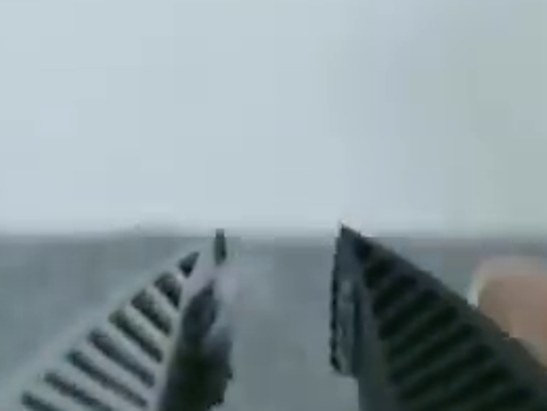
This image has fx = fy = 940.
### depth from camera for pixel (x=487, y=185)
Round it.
49 cm

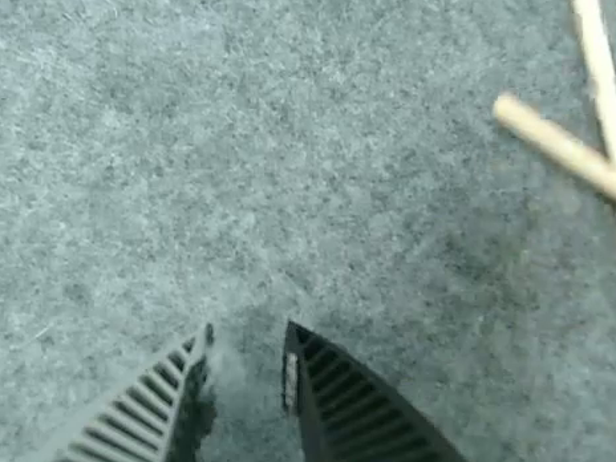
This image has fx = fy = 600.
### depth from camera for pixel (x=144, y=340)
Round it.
14 cm

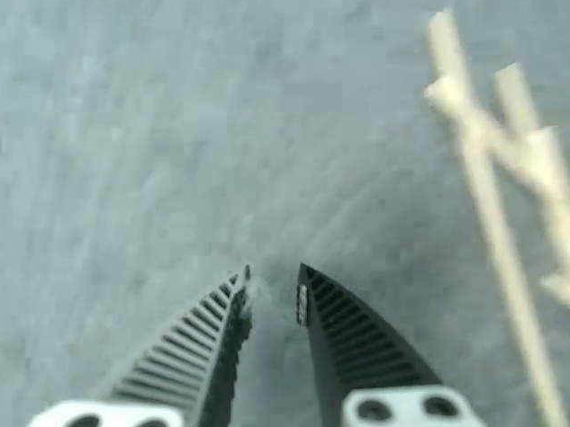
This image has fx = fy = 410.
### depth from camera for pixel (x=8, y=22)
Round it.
16 cm

